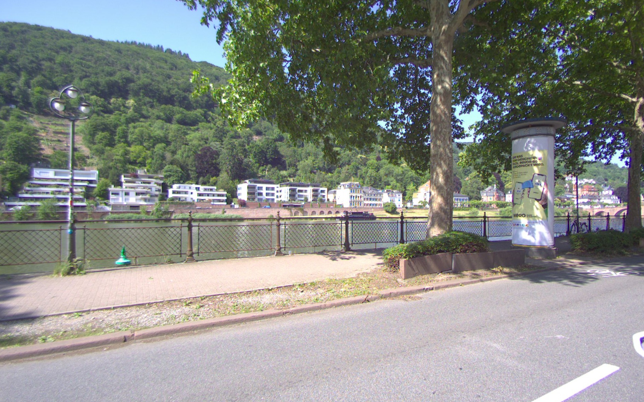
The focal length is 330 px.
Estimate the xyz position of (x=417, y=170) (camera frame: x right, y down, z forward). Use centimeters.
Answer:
(486, -148, 1704)

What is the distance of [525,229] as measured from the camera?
10.8 metres

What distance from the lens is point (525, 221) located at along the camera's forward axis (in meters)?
10.8

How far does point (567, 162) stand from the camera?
20.7 meters

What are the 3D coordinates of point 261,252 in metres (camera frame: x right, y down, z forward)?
(-1.83, 1.49, 10.04)

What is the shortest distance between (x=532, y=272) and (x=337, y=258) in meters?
4.88

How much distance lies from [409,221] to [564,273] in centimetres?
558

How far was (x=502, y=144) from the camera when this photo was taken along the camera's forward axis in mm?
18461

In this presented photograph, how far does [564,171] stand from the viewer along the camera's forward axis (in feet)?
68.1

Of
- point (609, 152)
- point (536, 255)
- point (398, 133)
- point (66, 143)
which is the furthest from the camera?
point (609, 152)

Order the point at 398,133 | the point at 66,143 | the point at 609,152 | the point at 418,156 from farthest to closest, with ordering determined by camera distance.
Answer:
1. the point at 609,152
2. the point at 398,133
3. the point at 418,156
4. the point at 66,143

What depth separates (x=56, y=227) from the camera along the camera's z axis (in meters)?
7.50

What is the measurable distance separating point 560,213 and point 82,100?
22.1m

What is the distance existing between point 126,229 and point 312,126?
5749mm

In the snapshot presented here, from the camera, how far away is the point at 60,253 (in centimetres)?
716

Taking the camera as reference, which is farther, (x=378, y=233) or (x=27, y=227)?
(x=378, y=233)

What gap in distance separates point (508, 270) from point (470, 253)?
1.10 meters

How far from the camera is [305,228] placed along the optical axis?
34.8 feet

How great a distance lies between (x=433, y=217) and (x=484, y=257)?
155cm

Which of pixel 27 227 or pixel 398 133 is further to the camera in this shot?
pixel 398 133

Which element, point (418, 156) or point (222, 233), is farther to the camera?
point (418, 156)

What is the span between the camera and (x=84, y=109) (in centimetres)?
742

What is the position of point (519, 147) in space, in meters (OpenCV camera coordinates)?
(6.51, -1.71, 10.96)
